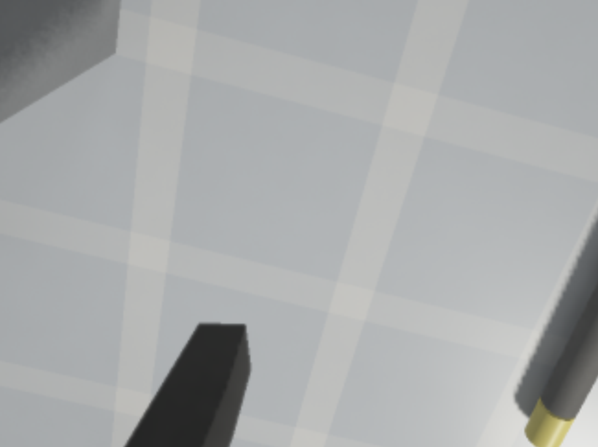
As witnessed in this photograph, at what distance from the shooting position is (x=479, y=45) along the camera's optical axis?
14.1cm

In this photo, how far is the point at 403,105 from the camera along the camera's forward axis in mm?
150

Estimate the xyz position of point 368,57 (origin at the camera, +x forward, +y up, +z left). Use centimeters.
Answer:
(14.6, 3.7, -1.6)

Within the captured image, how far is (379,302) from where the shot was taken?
176 millimetres

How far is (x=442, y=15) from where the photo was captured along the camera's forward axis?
0.140m

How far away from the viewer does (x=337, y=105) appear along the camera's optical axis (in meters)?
0.152

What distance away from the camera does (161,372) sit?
0.650ft

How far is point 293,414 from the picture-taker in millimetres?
200

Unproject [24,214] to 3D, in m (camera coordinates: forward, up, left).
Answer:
(0.178, 0.002, 0.072)

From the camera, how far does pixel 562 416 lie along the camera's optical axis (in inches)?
6.80

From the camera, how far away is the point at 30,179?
0.173 meters
